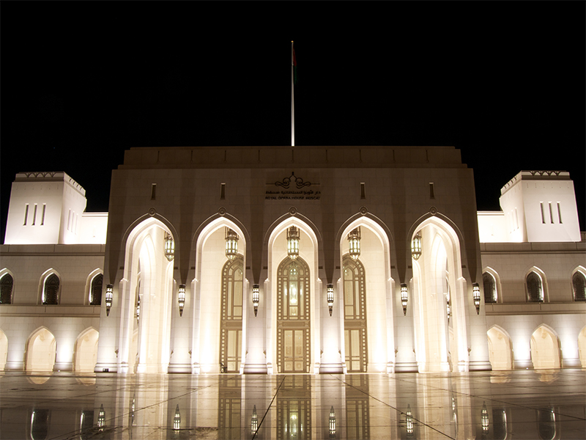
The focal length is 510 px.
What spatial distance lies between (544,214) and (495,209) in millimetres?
15035

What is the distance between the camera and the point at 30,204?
40156 millimetres

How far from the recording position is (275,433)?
612 centimetres

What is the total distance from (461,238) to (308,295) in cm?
987

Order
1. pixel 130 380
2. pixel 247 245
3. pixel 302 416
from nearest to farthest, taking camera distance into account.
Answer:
pixel 302 416 → pixel 130 380 → pixel 247 245

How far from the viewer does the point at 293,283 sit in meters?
31.9

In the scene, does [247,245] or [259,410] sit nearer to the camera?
[259,410]

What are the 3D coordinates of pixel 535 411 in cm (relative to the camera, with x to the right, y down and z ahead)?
(367, 289, 770)

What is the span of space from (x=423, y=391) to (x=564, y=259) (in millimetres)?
26072

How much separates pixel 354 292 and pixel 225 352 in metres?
8.77

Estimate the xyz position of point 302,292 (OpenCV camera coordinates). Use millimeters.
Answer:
(619, 4561, 31812)

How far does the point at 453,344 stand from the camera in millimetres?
28766

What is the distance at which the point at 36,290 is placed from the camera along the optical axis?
108 ft

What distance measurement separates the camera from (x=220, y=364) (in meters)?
30.8

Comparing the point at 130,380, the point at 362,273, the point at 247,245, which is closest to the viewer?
the point at 130,380

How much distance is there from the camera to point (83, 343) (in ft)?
116

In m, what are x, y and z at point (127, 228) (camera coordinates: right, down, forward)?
(-9.00, 0.46, 27.56)

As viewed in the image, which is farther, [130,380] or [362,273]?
[362,273]

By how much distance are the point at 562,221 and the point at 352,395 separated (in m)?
35.1

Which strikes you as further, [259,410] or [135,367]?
[135,367]

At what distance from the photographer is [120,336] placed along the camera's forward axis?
2662 centimetres

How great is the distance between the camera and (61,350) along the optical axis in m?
32.3

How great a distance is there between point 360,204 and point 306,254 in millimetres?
5908
